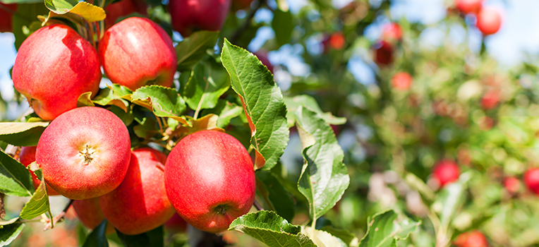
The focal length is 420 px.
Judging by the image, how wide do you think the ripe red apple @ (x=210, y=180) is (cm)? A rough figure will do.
7cm
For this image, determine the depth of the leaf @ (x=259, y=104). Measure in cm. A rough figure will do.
31cm
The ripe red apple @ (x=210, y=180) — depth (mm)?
287mm
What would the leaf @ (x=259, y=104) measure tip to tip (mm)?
98mm
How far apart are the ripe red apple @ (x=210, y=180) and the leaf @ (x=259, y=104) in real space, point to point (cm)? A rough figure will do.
7cm
